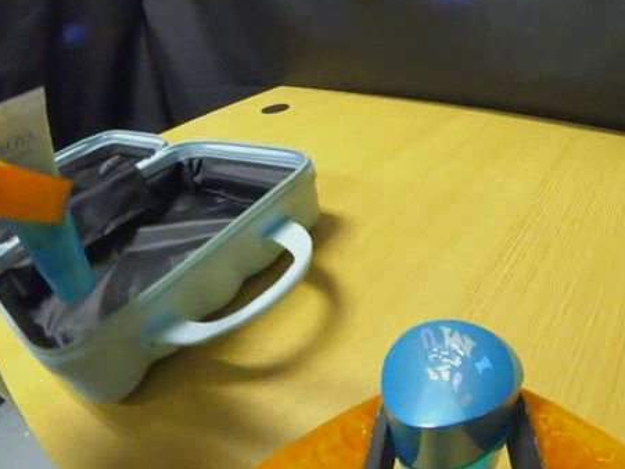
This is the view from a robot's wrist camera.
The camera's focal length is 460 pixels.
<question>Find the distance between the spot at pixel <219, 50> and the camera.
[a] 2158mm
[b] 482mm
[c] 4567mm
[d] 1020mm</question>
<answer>[d] 1020mm</answer>
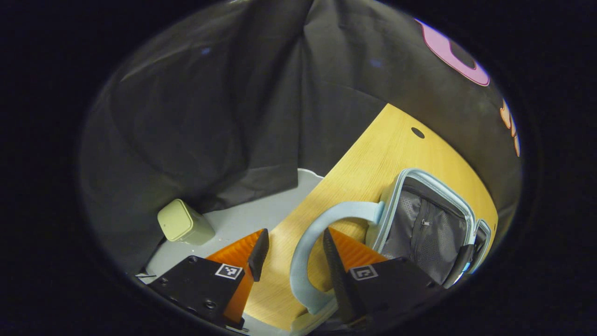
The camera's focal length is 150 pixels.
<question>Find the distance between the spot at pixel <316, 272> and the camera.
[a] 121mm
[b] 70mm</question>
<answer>[a] 121mm</answer>
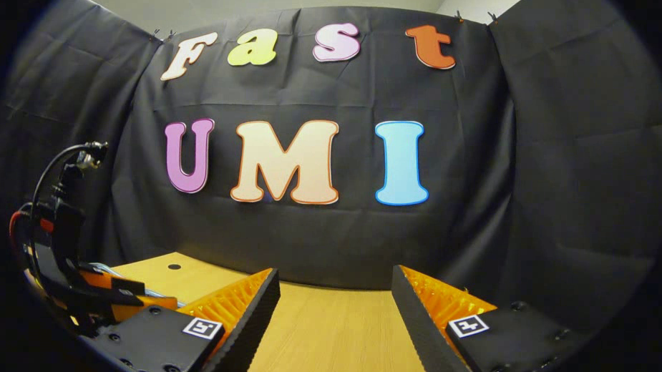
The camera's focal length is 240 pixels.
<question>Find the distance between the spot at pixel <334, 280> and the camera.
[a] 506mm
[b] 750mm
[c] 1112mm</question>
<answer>[b] 750mm</answer>
